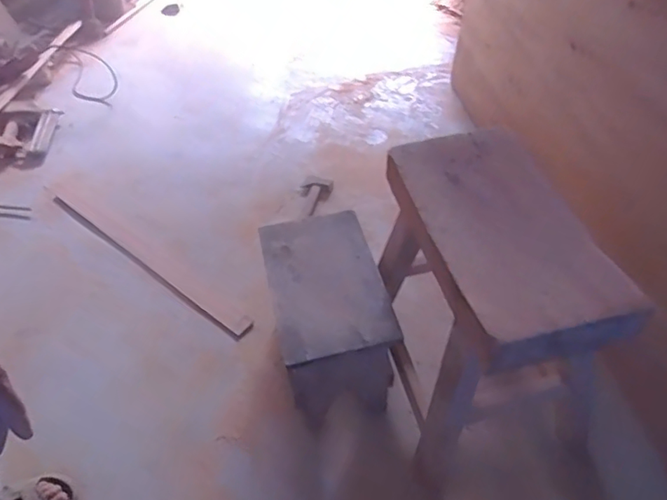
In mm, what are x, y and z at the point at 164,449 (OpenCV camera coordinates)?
(-365, 434, 1172)

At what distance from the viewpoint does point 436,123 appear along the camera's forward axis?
1.988 metres

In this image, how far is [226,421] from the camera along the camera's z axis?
1183 mm

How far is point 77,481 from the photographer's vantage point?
113.8 cm

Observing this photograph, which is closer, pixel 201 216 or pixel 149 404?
pixel 149 404

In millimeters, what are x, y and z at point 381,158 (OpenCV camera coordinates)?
(156, -298, 1761)

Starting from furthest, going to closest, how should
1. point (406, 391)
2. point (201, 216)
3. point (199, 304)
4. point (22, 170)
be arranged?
point (22, 170), point (201, 216), point (199, 304), point (406, 391)

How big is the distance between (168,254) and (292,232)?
21.30 inches

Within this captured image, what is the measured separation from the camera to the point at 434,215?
2.976 ft

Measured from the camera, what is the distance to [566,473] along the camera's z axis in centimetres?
109.3

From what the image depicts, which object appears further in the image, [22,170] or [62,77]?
[62,77]

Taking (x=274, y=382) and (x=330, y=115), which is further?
(x=330, y=115)

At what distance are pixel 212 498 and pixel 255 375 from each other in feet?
0.868

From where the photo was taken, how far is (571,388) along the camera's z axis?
3.416 feet

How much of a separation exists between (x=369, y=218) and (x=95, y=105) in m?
1.279

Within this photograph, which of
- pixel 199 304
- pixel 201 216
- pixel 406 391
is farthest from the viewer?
pixel 201 216

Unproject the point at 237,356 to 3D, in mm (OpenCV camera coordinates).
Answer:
(-228, 253, 1279)

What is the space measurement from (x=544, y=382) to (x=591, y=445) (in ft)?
0.701

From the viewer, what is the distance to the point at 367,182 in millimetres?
1714

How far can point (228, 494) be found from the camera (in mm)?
1088

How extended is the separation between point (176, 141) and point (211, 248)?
0.775 m

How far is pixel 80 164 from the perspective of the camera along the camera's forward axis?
193.1 cm

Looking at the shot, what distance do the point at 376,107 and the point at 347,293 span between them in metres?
1.253
